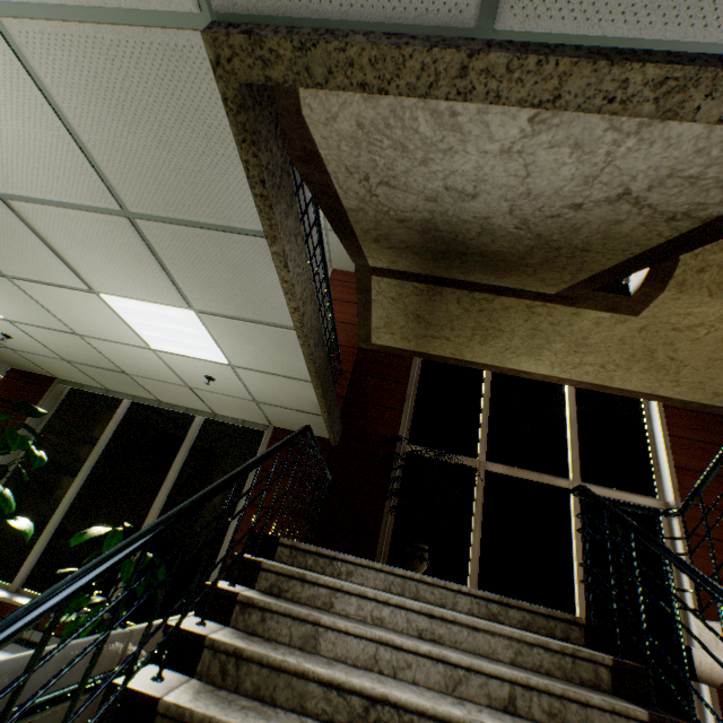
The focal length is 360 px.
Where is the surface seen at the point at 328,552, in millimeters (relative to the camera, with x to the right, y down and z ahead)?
(-254, 1459, 2754)

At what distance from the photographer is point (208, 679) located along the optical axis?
68.9 inches

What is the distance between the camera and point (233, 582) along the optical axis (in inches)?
90.8

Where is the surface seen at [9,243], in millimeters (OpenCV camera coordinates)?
(-2901, -973, 2980)

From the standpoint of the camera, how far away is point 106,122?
1.82 m

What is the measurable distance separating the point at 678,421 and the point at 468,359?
3.37m

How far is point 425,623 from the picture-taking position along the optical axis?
231cm

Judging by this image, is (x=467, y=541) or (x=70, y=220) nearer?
(x=70, y=220)

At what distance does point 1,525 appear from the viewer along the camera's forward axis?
5.34 metres

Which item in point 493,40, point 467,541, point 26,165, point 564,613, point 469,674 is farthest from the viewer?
point 467,541

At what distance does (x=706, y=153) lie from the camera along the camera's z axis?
153 centimetres

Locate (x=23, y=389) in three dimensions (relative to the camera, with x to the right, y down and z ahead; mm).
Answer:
(-5868, 480, 6270)

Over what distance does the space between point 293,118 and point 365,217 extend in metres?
1.23

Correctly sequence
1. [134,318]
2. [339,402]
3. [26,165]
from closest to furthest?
[26,165] → [134,318] → [339,402]

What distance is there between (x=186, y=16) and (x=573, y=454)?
6397 millimetres

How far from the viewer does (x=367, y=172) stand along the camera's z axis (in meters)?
2.23

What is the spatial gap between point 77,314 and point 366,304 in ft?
11.5

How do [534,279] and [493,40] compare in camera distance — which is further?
[534,279]

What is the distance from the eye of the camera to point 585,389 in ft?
20.4

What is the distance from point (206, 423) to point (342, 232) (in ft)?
13.8

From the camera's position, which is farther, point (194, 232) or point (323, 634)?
point (194, 232)

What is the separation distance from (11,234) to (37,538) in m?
4.70

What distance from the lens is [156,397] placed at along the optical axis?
597 cm
